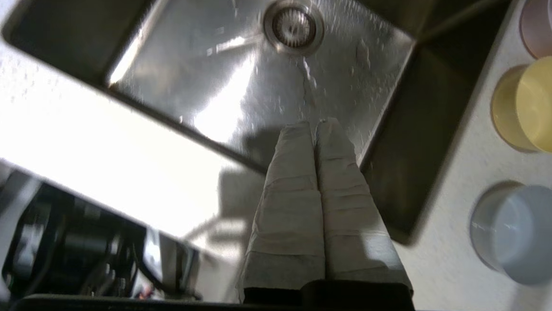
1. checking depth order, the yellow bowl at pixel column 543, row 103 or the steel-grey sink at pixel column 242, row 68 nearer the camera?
The yellow bowl
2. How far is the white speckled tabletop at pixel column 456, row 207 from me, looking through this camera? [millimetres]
392mm
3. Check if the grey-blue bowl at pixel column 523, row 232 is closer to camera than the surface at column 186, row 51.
Yep
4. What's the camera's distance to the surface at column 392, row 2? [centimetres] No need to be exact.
57cm
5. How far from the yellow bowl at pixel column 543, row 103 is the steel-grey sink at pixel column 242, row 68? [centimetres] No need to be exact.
47cm
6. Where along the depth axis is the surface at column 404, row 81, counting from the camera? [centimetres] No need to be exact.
61cm
